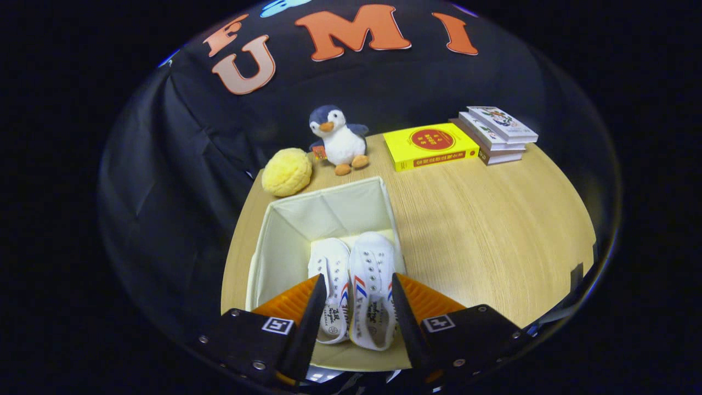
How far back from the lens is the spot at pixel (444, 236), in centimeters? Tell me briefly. The spot at pixel (444, 236) has a depth from the camera of 31.4 cm.
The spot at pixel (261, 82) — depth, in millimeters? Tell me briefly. The distance between the lens and the spot at pixel (261, 82) is 455 mm.
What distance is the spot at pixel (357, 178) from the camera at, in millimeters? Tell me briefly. The distance from the camera to the spot at pixel (357, 178) is 492 mm.
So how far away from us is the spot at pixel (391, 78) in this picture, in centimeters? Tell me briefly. From where the picture was taken, the spot at pixel (391, 78) is about 47.3 cm away.
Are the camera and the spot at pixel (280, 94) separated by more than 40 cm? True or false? true
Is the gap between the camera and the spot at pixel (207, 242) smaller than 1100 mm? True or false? true
